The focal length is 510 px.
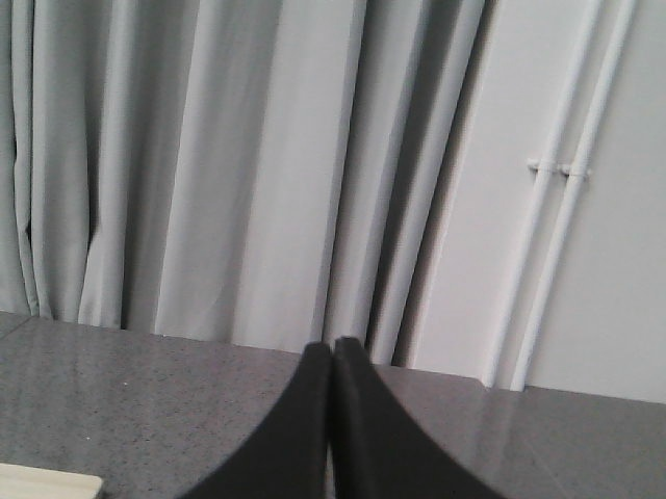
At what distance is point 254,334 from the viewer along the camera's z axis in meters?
0.792

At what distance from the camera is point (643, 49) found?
0.722m

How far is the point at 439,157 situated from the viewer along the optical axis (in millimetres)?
747

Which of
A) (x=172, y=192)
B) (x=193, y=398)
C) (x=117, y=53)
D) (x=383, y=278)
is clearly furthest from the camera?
(x=383, y=278)

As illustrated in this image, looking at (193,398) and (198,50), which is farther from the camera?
(198,50)

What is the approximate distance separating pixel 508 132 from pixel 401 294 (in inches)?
11.25

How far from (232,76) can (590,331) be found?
66.9 cm

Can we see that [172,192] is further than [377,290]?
No

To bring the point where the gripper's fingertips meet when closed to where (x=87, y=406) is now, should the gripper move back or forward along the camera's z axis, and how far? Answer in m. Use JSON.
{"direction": "forward", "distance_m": 0.439}

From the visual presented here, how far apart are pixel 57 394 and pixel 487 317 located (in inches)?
23.32

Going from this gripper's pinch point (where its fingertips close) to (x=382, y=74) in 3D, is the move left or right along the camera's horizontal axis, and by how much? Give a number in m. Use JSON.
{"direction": "right", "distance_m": 0.063}

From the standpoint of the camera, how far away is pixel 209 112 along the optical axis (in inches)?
27.34

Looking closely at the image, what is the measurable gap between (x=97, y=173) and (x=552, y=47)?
0.663 metres

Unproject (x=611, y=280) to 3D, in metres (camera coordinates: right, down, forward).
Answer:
(0.427, 0.065, 0.799)

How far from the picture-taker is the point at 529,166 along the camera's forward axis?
750mm

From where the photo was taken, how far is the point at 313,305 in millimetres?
767

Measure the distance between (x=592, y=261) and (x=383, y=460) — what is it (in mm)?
816

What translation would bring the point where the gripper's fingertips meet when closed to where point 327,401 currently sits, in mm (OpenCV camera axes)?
(-2, -4, -30)

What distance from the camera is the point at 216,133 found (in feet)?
2.327

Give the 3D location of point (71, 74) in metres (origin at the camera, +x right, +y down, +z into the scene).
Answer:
(-0.352, -0.218, 0.682)

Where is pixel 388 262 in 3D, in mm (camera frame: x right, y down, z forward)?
(81, 37, 792)

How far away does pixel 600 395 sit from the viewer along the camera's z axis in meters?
0.846

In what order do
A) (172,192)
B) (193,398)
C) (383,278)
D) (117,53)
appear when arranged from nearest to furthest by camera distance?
(193,398) → (117,53) → (172,192) → (383,278)

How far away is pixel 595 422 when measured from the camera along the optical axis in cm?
74.5

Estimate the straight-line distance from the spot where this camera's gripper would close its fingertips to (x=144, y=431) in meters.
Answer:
0.490

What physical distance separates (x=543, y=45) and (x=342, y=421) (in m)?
0.749
